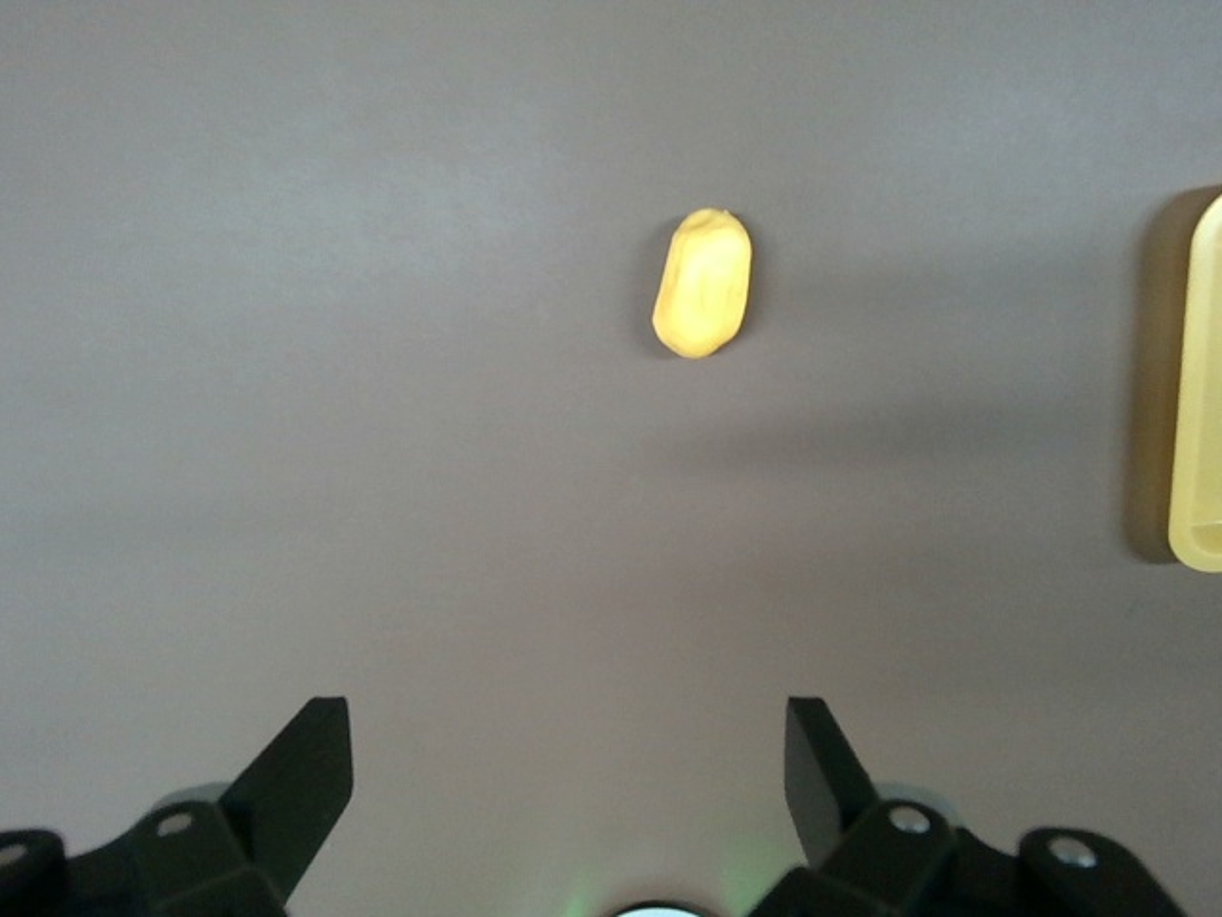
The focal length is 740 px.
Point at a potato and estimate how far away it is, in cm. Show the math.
Location: (703, 281)
Edge pixels: (689, 357), (722, 210)
Size in the image = √((722 − 689)² + (357 − 210)²) = 151 px
Physical size ≈ 9.0 cm
Distance from the camera = focal length × physical size ÷ size in the image = 740 × 9.0 ÷ 151 = 44.1 cm
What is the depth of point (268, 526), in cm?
55.6
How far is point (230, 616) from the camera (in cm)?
57.7
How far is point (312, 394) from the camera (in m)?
0.529
